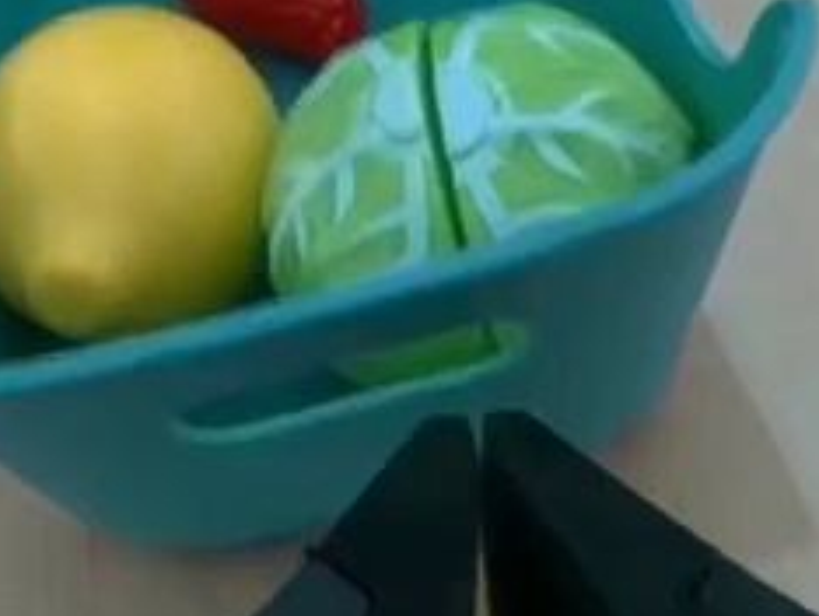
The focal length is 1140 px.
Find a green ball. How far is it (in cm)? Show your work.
Location: (484, 120)
Opposite edges: (267, 189), (645, 73)
Apparent size = √((645 − 267)² + (189 − 73)²) = 395 px
Physical size ≈ 4.6 cm
Distance from the camera = focal length × physical size / apparent size = 1140 × 4.6 / 395 = 13.3 cm
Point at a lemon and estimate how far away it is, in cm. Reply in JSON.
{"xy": [113, 159], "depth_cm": 13.4}
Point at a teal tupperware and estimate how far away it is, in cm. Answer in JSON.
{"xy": [190, 432], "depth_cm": 11.4}
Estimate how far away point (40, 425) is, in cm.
10.7
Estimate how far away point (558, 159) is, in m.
0.123
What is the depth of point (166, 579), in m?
0.147
